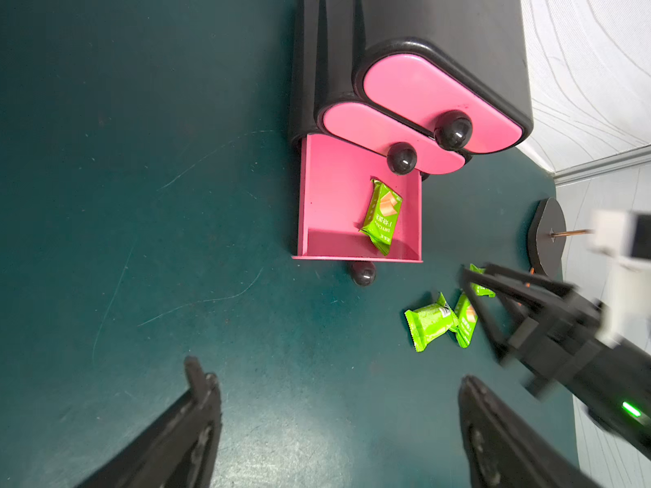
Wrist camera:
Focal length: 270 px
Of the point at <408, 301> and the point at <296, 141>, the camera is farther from the point at <408, 301>.
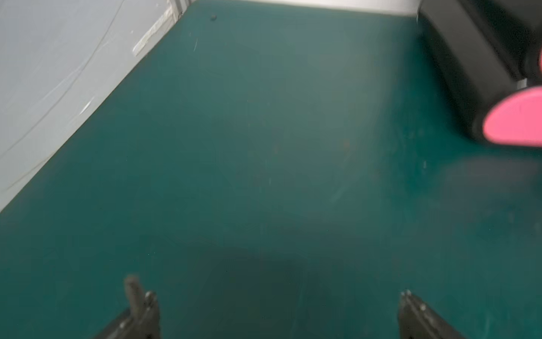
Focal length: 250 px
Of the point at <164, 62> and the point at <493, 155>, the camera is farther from the point at <164, 62>.
